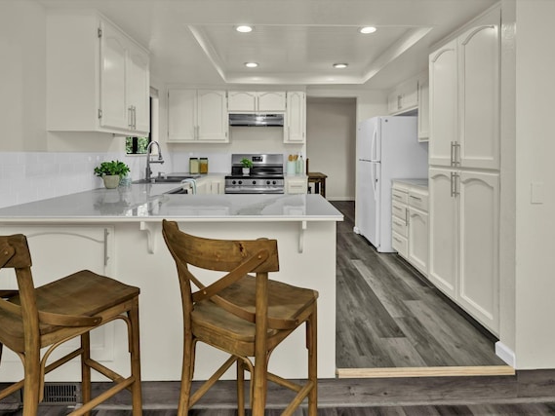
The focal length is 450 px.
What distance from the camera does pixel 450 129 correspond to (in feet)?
10.5

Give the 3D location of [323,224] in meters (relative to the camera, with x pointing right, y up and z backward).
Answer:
(0.23, -0.08, -2.25)

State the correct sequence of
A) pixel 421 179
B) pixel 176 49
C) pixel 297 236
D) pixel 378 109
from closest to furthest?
pixel 297 236, pixel 176 49, pixel 421 179, pixel 378 109

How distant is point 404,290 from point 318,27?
7.67ft

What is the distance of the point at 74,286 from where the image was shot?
68.6 inches

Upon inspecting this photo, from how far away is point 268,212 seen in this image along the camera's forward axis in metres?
2.10

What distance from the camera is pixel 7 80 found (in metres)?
2.34

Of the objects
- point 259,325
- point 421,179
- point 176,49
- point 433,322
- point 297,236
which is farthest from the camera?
point 421,179

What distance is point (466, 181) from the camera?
294 cm

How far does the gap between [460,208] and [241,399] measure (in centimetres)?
197

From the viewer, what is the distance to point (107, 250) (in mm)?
2190

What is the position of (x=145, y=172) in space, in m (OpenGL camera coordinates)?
(-1.40, 0.37, -4.76)

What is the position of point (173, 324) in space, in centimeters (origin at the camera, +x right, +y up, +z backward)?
(-53, -59, -227)

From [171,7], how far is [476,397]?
2803mm

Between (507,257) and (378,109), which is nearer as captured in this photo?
(507,257)

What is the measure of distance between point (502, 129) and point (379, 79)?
3114 millimetres

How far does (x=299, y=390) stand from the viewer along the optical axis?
1.70m

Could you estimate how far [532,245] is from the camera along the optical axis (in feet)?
7.66

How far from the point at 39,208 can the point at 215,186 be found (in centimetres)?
318

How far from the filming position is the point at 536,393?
2306mm

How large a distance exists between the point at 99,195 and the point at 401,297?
2.43 meters

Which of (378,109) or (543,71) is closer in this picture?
(543,71)
